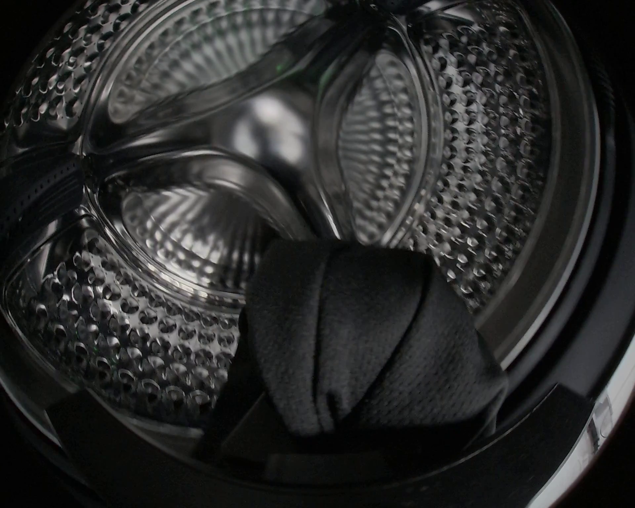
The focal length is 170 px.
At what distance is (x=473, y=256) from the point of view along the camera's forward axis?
17.0 centimetres

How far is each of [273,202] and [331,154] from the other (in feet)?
0.267

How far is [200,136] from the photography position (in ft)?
0.411

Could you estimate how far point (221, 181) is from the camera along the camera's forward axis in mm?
154

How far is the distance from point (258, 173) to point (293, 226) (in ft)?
0.237

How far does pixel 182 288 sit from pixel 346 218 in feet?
0.826

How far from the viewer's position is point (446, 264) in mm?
202

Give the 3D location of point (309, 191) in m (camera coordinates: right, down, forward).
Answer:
(-0.009, -0.069, 0.182)

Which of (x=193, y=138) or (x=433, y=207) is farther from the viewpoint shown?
(x=433, y=207)

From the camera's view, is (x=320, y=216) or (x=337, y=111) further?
(x=320, y=216)

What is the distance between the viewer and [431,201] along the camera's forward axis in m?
0.238

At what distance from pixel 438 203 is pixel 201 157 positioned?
1.035 ft

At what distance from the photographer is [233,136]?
12.9 cm

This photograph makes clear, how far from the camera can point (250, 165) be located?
15.1cm

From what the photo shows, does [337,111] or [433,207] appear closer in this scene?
[337,111]

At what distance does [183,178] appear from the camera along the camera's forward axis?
0.459ft

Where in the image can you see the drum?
(488, 165)

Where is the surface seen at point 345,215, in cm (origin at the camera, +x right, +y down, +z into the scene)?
(3.6, -5.0, 22.2)
